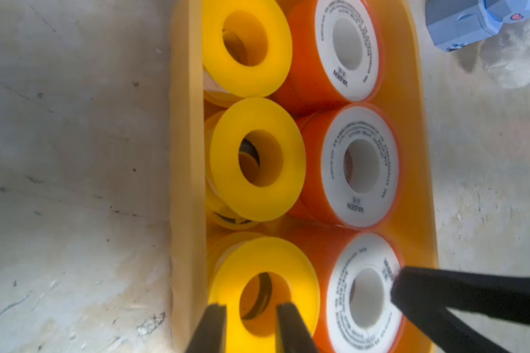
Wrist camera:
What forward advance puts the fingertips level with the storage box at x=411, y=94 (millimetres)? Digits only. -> 134
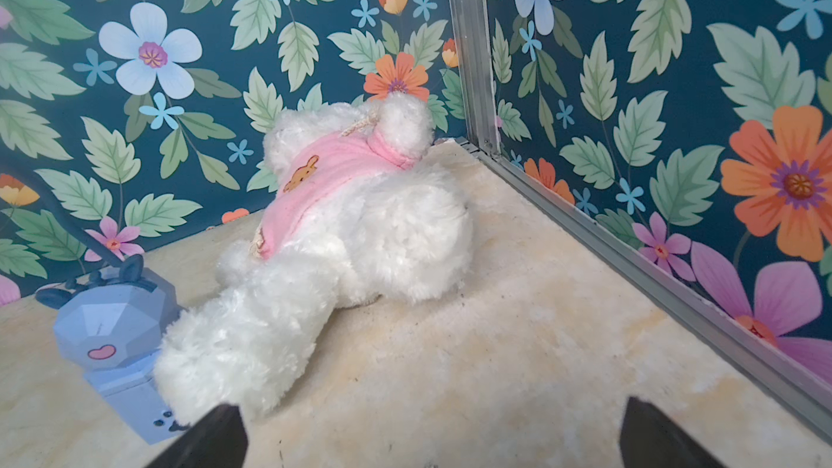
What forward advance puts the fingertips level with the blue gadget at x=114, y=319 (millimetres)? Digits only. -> 104
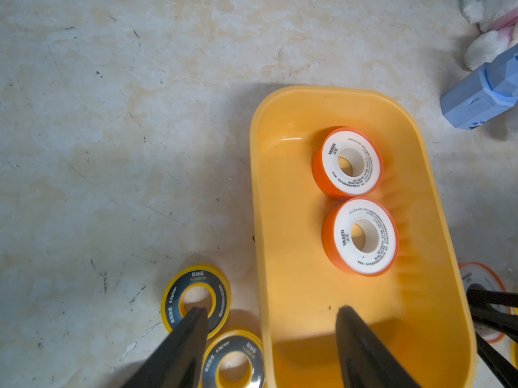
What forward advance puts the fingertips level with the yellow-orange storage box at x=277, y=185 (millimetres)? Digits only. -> 144
